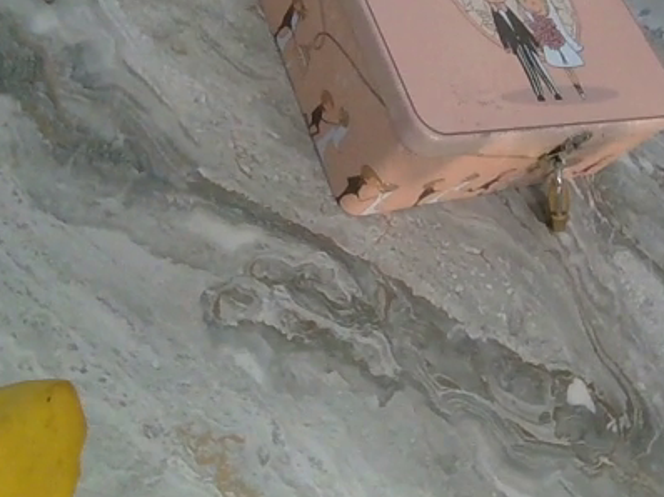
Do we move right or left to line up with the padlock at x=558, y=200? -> Right
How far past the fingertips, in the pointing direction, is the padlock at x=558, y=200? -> 11.7 inches
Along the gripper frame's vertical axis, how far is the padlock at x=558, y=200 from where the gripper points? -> 5.0 inches down
